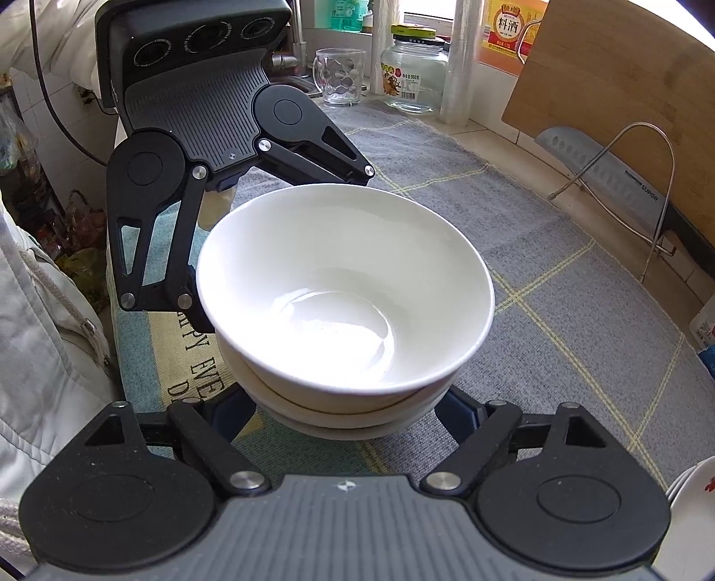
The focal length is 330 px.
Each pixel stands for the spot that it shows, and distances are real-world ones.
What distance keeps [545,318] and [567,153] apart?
223mm

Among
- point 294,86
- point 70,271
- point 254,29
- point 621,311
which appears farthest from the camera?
point 70,271

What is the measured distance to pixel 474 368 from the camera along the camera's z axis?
7.77 inches

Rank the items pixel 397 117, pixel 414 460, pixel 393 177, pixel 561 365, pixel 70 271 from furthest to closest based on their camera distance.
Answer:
pixel 70 271 → pixel 397 117 → pixel 393 177 → pixel 561 365 → pixel 414 460

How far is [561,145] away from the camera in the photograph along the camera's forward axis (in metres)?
0.293

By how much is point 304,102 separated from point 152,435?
18.9 cm

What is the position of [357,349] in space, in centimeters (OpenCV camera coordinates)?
(0.5, 1.8, 13.7)

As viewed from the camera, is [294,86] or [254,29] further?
[294,86]

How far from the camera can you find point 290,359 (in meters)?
0.128

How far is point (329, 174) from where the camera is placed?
0.182 metres

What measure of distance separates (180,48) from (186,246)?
0.097 m

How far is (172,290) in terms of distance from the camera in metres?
0.139

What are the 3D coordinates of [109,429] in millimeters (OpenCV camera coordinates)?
(-67, 35, 72)

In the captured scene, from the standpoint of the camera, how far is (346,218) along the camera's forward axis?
0.495ft

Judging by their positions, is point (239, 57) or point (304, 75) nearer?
point (239, 57)

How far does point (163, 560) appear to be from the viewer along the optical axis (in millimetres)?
32

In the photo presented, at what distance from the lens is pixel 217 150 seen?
0.485 ft

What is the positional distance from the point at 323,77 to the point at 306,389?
527 millimetres

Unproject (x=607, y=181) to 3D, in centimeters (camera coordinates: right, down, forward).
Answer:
(28.6, -13.7, 26.0)

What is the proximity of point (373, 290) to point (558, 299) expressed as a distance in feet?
0.591

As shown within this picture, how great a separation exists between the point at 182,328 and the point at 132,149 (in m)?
0.129

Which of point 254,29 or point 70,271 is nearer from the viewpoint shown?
point 254,29

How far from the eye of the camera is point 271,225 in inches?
5.47
